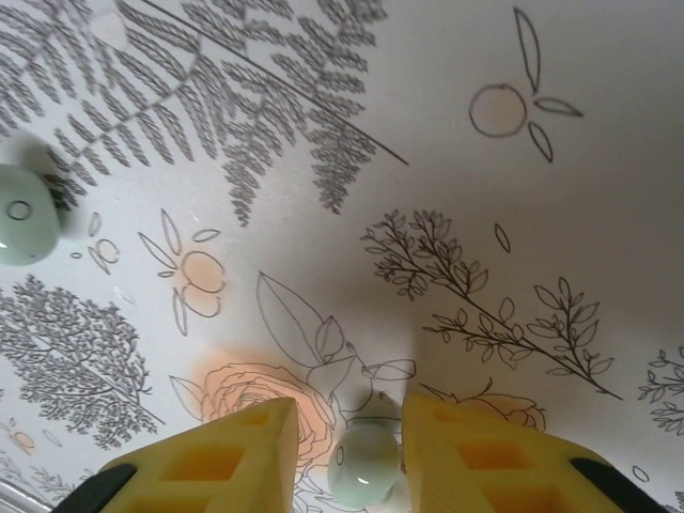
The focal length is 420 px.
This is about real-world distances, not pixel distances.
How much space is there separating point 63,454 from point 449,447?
0.143 m

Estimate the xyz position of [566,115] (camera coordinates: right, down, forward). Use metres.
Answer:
(0.033, -0.021, 0.062)

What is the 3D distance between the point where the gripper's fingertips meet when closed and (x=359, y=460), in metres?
0.011

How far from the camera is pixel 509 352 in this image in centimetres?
8.3

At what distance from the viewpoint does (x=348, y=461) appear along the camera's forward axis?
0.095m

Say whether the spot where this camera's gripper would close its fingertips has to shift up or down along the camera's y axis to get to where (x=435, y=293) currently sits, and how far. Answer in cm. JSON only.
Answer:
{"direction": "up", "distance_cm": 2.8}

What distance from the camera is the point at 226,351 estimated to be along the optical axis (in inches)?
4.00

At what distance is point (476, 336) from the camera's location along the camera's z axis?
8.3 cm

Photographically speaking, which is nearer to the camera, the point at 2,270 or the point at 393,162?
the point at 393,162

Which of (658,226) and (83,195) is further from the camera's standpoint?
(83,195)

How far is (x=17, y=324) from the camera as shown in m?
0.116

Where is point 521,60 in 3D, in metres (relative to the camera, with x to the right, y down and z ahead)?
(0.026, -0.029, 0.060)

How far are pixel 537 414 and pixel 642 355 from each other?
24mm

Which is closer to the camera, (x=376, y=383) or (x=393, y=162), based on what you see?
(x=393, y=162)

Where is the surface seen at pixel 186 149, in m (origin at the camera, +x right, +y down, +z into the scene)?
(-0.030, -0.020, 0.080)

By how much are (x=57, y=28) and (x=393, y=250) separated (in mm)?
73

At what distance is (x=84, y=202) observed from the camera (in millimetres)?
91

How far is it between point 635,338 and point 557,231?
26mm

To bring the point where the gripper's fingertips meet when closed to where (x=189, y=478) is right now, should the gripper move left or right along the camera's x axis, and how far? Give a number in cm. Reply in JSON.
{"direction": "left", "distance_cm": 2.7}

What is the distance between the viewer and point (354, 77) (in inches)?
2.63

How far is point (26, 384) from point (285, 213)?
11.2cm

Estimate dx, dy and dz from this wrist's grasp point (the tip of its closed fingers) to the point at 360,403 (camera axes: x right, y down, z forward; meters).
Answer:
(0.003, -0.001, 0.006)

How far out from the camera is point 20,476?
0.158 metres

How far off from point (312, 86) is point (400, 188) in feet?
0.074

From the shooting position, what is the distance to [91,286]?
0.103m
